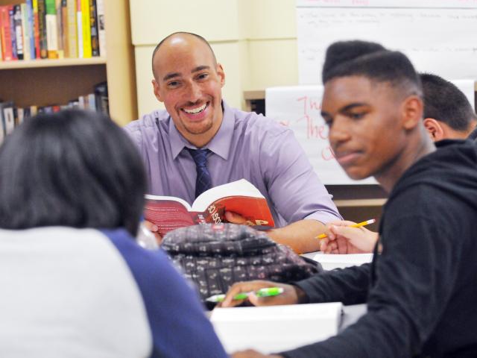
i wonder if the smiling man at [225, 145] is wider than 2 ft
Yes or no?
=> No
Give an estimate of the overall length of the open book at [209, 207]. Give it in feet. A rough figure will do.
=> 1
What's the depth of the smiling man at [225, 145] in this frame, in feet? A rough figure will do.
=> 11
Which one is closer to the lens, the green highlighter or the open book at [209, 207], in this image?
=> green highlighter
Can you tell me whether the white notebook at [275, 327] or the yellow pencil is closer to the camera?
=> white notebook
